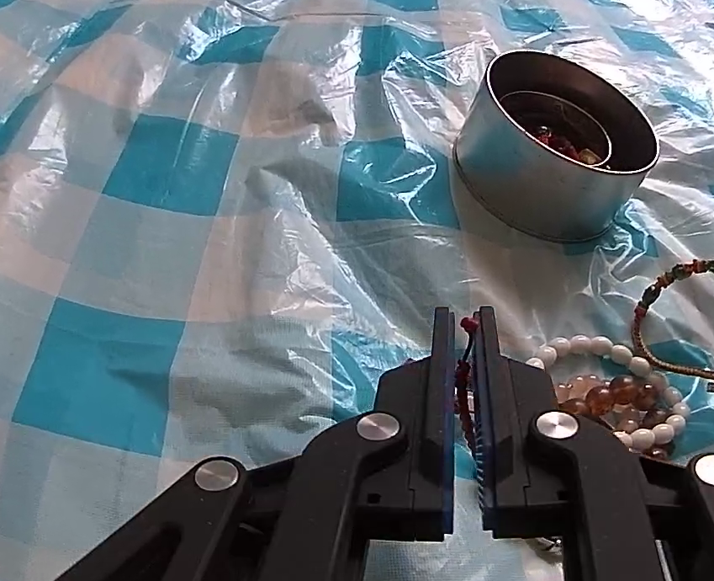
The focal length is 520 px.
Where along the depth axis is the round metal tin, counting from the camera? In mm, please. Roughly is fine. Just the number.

213

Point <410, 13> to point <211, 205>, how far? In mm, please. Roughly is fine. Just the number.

225

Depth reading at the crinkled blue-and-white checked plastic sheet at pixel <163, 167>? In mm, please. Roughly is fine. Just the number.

231

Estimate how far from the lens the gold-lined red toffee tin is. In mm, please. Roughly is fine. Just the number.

not in view

